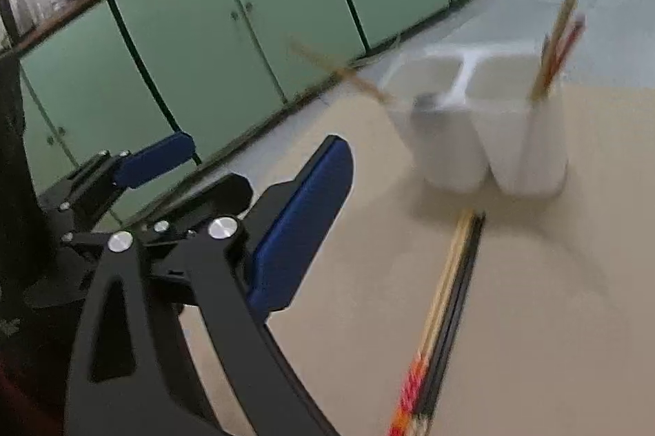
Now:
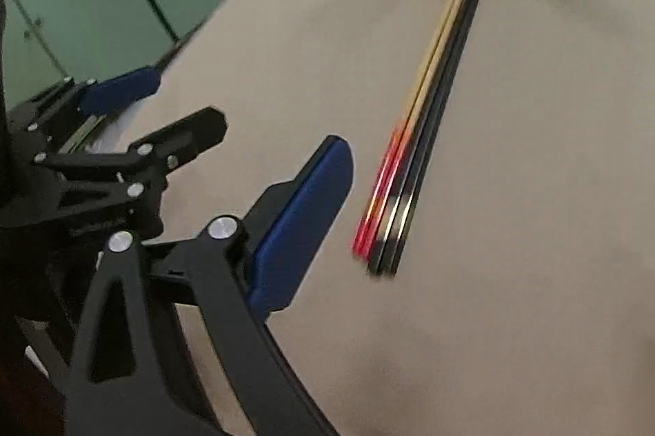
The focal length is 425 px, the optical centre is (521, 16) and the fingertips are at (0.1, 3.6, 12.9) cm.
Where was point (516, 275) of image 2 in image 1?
out of view
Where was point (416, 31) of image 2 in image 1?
[427, 271]
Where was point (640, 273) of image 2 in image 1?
out of view
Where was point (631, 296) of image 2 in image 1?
out of view
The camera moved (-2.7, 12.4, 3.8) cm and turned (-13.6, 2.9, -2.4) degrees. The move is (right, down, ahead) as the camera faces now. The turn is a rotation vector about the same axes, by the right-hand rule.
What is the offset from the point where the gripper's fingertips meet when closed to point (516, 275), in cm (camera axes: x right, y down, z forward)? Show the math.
Same point in image 1: out of view, so can't triangulate
Depth ≈ 16.4 cm
Right of the camera ≈ -0.2 cm
Down from the camera ≈ 11.6 cm
From the fingertips = (right, down, depth) − fingertips = (-0.2, 11.6, 16.4) − (0.1, 3.6, 12.9) = (-0.3, 8.0, 3.5) cm
Between the fingers? no
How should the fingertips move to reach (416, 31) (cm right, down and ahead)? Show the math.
Same point in image 1: (427, 271)
Lens distortion: too large to triangulate
Depth ≈ 30.5 cm
Right of the camera ≈ -7.7 cm
Down from the camera ≈ 1.1 cm
From the fingertips = (right, down, depth) − fingertips = (-7.7, 1.1, 30.5) − (0.1, 3.6, 12.9) = (-7.8, -2.5, 17.6) cm
Between the fingers? no
